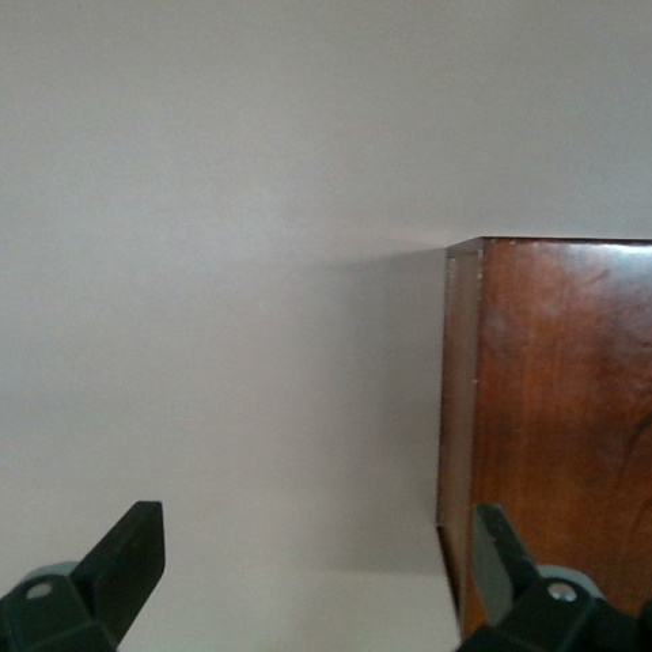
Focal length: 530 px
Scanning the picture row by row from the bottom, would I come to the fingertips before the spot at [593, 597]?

No.

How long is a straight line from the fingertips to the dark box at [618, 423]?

I estimate 330 mm.

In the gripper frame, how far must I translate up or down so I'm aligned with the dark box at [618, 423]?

You'd move 31 mm down.

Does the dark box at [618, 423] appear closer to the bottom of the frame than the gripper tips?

No.

